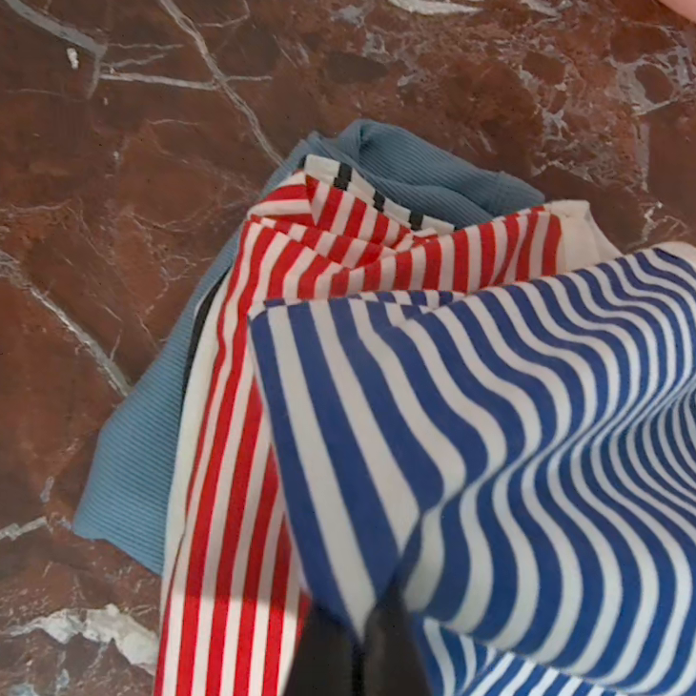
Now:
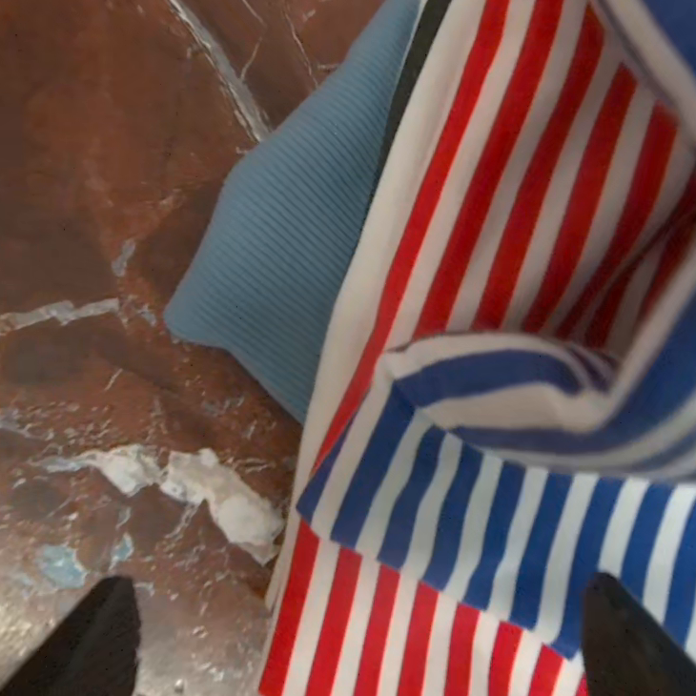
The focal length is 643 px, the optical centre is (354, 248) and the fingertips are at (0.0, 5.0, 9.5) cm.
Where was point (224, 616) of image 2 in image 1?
out of view
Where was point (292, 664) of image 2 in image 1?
out of view
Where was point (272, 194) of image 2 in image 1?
[128, 440]
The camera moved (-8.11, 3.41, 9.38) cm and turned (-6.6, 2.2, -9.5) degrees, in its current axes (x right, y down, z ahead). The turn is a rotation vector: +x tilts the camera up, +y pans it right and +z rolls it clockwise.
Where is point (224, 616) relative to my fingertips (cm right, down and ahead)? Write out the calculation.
Same point in image 1: out of view, so can't triangulate
Depth by eye ≈ 14.7 cm
Right of the camera ≈ -3.0 cm
Down from the camera ≈ 7.9 cm
Offset = (right, down, depth) - fingertips = (-3.0, 7.9, 14.7) - (0.0, 5.0, 9.5) = (-3.0, 2.9, 5.2) cm
Between the fingers? no
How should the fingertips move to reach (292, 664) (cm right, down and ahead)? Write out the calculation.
Same point in image 1: out of view, so can't triangulate
Depth by eye ≈ 12.9 cm
Right of the camera ≈ -1.2 cm
Down from the camera ≈ 7.8 cm
Offset = (right, down, depth) - fingertips = (-1.2, 7.8, 12.9) - (0.0, 5.0, 9.5) = (-1.2, 2.8, 3.4) cm
Between the fingers? no
